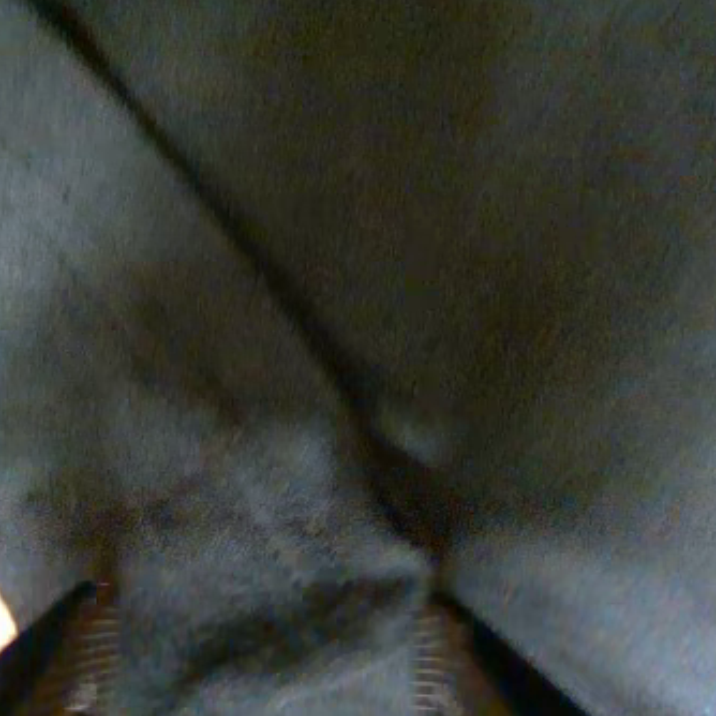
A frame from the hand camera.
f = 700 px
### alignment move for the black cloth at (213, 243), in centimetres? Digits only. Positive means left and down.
[0.6, -5.0]

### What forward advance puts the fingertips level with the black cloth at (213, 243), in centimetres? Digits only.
0.9

